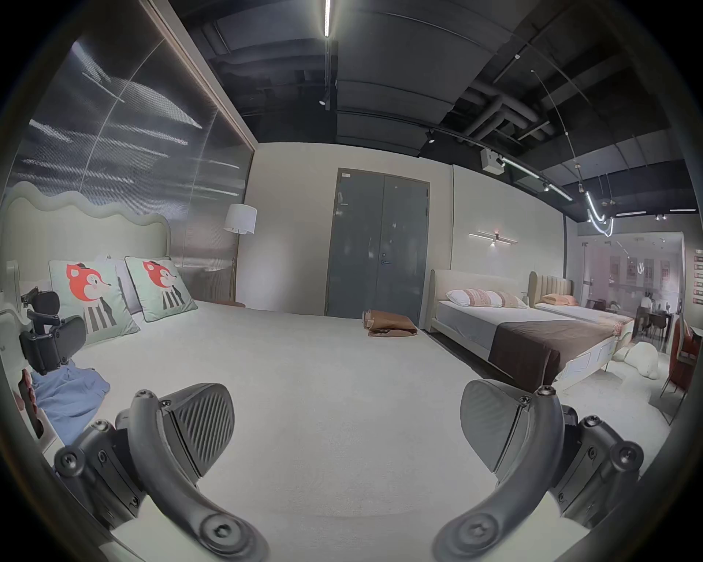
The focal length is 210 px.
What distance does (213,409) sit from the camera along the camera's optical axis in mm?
70

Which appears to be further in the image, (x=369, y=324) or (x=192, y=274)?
(x=192, y=274)

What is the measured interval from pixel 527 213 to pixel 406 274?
3.065m

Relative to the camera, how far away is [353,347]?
86.8 cm

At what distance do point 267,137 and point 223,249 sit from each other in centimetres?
201.4

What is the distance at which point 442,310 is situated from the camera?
265.6 centimetres

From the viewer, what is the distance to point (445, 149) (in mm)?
2956

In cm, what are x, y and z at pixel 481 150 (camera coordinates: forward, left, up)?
(296.7, -249.3, 253.8)

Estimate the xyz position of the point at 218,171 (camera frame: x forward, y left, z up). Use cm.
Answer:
(193.2, 158.8, 132.4)

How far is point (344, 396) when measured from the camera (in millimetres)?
501

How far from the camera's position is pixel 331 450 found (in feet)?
0.998

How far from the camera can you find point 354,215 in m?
2.919

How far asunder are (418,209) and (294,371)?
9.872ft

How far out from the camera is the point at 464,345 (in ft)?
6.492

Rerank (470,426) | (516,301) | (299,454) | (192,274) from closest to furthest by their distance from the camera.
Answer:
(470,426)
(299,454)
(192,274)
(516,301)

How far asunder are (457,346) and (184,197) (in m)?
3.371

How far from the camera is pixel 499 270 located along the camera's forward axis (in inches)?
123.11

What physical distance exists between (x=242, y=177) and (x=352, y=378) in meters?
3.155

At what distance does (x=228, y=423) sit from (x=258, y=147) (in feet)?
12.376

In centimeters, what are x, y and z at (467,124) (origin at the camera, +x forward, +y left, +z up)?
(255.9, -199.8, 272.2)

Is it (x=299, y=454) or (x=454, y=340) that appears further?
(x=454, y=340)

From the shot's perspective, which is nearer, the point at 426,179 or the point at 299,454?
the point at 299,454

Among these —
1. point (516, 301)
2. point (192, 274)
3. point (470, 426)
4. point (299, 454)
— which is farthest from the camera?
point (516, 301)
